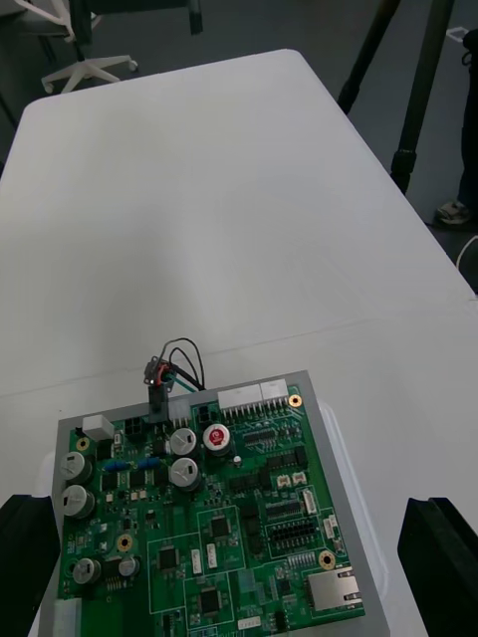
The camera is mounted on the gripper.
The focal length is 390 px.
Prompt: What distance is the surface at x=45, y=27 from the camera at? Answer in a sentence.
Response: Looking through the camera, the surface at x=45, y=27 is about 2.507 m away.

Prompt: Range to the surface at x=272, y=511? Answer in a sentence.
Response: The estimated depth of the surface at x=272, y=511 from the camera is 0.243 m.

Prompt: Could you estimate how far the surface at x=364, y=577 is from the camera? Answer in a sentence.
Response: The z-distance from the camera to the surface at x=364, y=577 is 0.219 m.

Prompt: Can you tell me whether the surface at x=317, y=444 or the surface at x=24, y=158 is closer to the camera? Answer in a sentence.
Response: Checking the surface at x=317, y=444 against the surface at x=24, y=158, the one with less depth is the surface at x=317, y=444.

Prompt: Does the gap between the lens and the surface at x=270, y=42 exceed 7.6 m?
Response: no

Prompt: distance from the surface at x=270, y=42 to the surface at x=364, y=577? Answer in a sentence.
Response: The estimated distance from the surface at x=364, y=577 to the surface at x=270, y=42 is 3.796 m.

